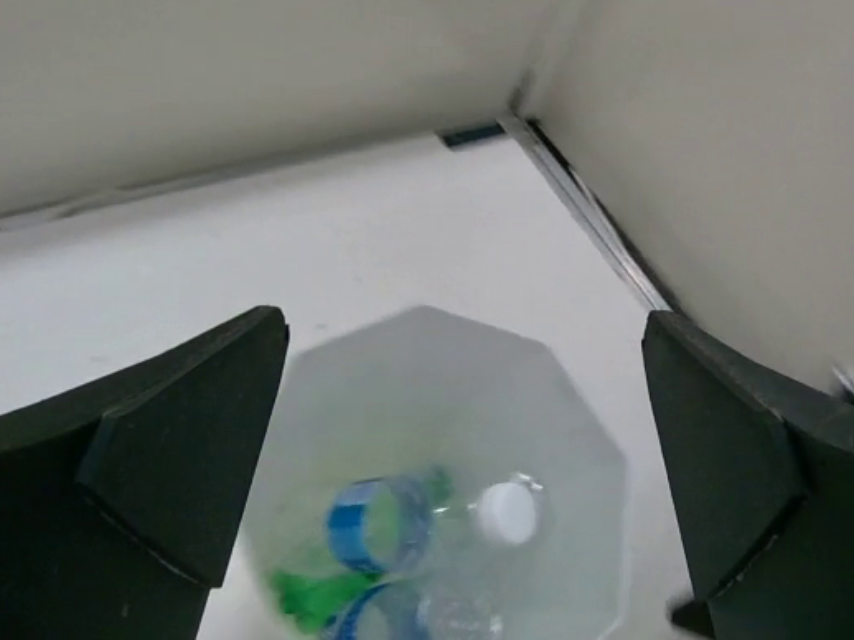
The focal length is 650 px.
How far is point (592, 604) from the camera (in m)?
0.350
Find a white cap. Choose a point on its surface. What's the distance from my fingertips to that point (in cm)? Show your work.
Where the fingertips would meet: at (460, 323), depth ≈ 14.9 cm
White cap: at (508, 520), depth ≈ 33.8 cm
Forward = object depth − fingertip depth = 33.8 − 14.9 = 18.9 cm
Right of the fingertips ≈ 1.8 cm
Down from the fingertips ≈ 12.5 cm
Straight-line distance = √(forward² + right² + down²) = √(18.9² + 1.8² + 12.5²) = 22.7 cm
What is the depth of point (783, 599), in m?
0.080
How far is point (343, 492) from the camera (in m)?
0.441
